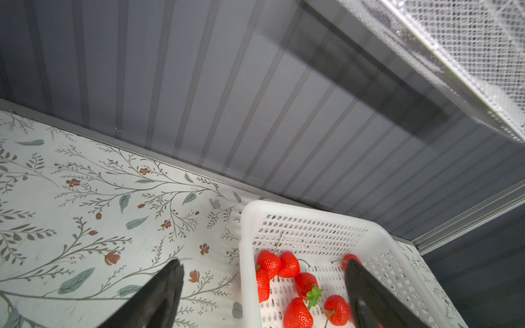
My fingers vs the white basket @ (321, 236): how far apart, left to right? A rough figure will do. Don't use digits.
right: four inches
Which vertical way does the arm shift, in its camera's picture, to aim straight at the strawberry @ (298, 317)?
down
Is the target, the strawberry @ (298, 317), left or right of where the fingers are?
right
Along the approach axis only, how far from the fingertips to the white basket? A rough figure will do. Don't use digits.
eight inches
